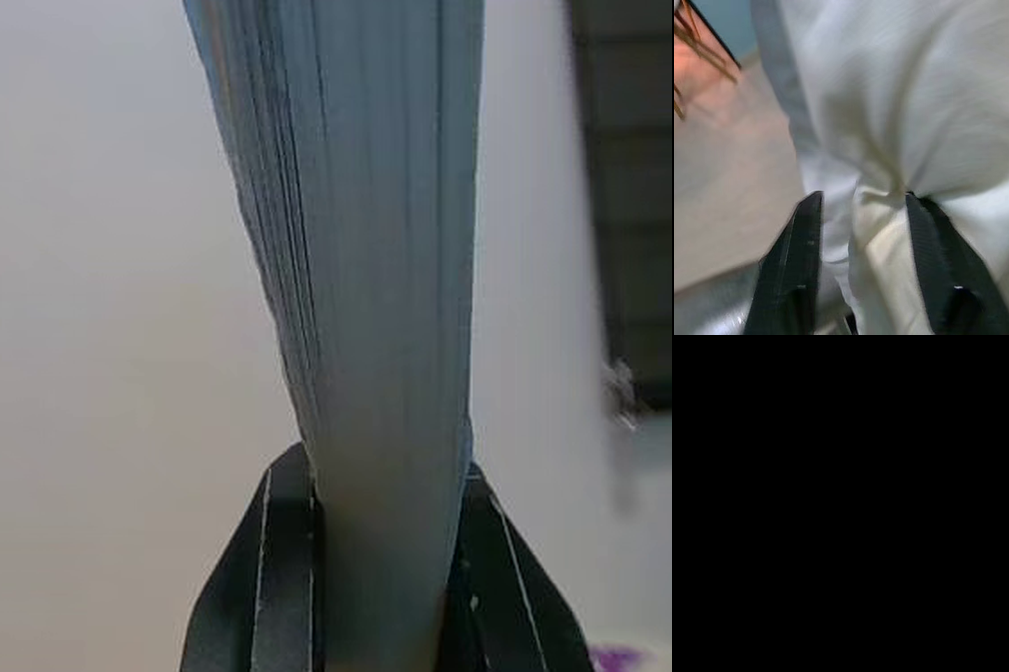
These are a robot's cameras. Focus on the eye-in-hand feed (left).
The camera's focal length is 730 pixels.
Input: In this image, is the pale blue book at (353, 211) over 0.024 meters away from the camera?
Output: Yes
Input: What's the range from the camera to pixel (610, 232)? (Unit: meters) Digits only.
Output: 0.890
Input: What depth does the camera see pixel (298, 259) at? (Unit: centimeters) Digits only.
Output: 6.3
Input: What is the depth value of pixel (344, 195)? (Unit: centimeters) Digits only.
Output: 6.1
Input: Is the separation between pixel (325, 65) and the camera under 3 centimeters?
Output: No
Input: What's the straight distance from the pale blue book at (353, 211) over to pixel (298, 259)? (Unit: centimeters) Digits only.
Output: 0.6
